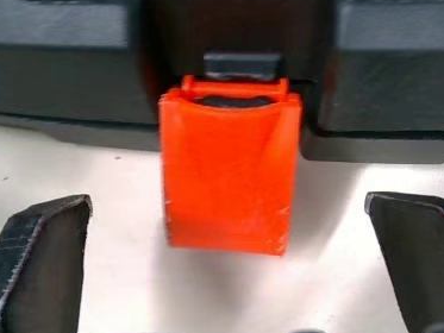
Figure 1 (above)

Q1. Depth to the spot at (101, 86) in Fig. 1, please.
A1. 10.0 cm

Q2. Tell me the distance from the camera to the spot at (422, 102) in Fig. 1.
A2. 9.6 cm

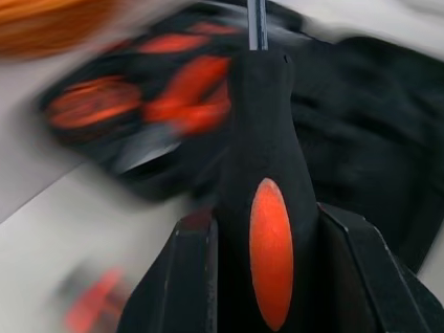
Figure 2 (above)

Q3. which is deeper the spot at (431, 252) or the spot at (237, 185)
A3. the spot at (431, 252)

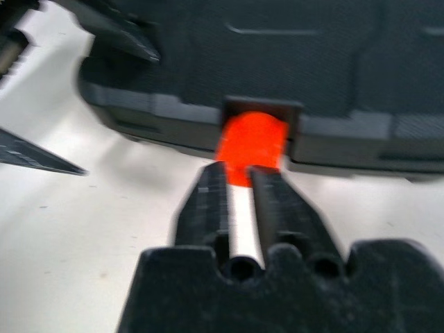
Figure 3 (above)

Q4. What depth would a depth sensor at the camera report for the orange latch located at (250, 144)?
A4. 13.2 cm

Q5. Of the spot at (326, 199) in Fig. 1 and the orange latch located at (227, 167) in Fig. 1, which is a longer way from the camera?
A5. the spot at (326, 199) in Fig. 1

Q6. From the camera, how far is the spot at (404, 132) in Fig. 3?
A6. 12.2 cm

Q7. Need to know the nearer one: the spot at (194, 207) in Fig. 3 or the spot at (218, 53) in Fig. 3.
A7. the spot at (194, 207) in Fig. 3

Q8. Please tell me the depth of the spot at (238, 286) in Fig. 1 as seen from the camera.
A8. 12.5 cm

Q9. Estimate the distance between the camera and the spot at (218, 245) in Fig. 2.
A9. 8.0 cm

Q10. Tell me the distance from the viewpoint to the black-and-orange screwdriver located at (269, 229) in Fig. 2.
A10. 7.7 cm

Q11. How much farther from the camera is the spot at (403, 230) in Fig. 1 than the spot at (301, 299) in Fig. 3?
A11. 4.2 cm

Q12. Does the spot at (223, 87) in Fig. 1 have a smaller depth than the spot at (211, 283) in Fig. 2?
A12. nope

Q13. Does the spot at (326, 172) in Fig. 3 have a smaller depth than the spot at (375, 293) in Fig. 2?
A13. nope

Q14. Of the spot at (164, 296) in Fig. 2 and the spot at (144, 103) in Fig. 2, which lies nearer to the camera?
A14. the spot at (164, 296) in Fig. 2

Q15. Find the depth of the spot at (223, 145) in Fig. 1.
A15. 9.4 cm

